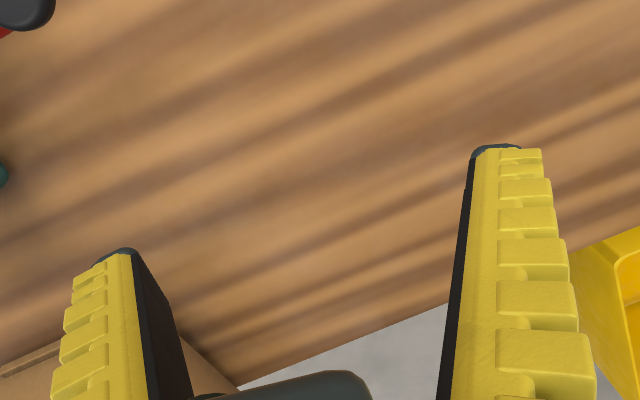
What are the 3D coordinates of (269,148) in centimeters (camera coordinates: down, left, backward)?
(-3.3, 3.2, -27.4)

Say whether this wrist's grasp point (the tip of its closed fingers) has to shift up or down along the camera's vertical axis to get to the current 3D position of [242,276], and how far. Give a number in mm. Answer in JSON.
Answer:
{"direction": "down", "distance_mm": 45}

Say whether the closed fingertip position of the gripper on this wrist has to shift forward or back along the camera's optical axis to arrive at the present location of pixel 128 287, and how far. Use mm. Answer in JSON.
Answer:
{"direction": "back", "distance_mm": 23}

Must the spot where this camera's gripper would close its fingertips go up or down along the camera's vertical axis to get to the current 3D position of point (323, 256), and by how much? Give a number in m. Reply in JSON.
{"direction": "down", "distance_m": 0.030}

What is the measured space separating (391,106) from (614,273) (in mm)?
836

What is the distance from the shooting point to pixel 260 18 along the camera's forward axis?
23.9 centimetres

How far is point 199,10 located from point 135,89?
60 millimetres

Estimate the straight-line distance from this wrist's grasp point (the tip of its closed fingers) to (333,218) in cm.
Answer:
15.9

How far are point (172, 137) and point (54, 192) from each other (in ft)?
0.29

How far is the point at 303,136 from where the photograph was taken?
0.27m

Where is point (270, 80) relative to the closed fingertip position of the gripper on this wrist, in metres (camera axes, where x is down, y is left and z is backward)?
(-0.082, 0.025, -0.112)

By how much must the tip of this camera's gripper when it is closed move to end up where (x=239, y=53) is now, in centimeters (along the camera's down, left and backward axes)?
(-9.5, 4.2, -10.4)

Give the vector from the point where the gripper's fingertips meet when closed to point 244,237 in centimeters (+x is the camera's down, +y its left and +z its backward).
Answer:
(1.5, 5.0, -16.2)

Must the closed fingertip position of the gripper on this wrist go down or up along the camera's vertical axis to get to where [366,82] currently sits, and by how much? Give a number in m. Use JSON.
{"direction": "up", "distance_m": 0.082}

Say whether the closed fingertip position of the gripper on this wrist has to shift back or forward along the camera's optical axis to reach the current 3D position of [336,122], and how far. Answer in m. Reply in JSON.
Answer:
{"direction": "forward", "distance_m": 0.127}

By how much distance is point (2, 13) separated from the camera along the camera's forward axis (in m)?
0.16

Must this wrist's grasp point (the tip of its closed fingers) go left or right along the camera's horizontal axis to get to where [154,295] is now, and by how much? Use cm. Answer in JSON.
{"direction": "left", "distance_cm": 4.6}

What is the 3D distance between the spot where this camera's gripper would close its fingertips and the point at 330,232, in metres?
0.17

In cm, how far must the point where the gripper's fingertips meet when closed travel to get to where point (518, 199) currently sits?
6.6

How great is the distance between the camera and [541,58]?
25.8 centimetres
